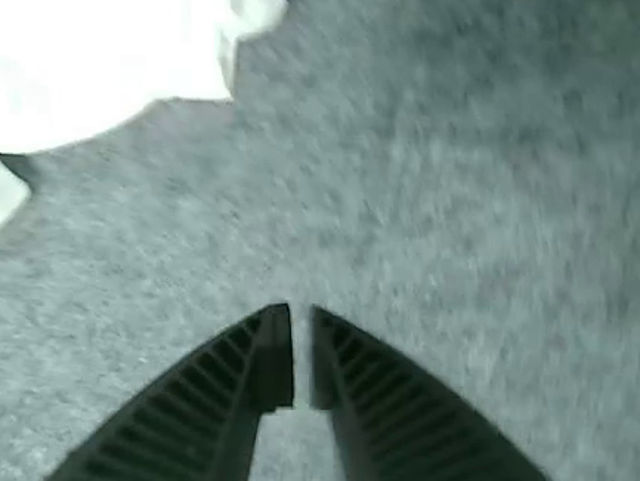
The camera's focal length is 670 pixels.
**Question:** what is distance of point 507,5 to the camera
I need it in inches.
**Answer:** 7.6

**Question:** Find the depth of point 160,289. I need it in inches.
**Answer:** 9.1

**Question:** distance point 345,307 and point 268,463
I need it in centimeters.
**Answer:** 6.9

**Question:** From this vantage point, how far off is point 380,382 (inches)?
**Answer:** 4.3

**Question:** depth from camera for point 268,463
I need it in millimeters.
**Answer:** 251

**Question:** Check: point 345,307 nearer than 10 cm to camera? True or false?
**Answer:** False

